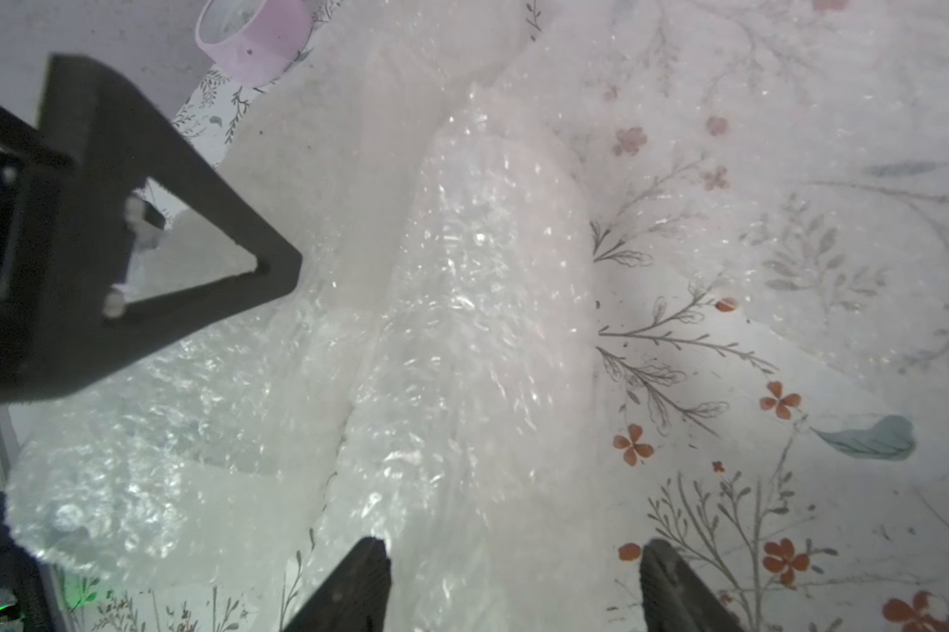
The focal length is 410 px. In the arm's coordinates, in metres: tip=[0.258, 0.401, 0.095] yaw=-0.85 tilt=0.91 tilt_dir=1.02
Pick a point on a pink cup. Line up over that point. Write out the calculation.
Pink cup: pixel (254, 23)
Spot straight below the gripper: (584, 544)
Offset right in the image ~ -0.216 m
Offset up in the image ~ 0.321 m
Image right, in the arm's axes = (cos(yaw), sin(yaw)) = (cos(-0.85), sin(-0.85)) = (0.660, -0.751)
Image up, in the arm's axes = (-sin(yaw), cos(yaw)) = (0.751, 0.660)
Move = offset right * image right + offset up * image up = -0.216 * (0.660, -0.751) + 0.321 * (0.751, 0.660) = (0.099, 0.374) m
Goal = tip + move = (0.258, 0.401) + (0.099, 0.374) = (0.357, 0.775) m
Length of the move = sqrt(0.099**2 + 0.374**2) = 0.387 m
Lined up already (within 0.02 m)? 0.387 >= 0.02, so no
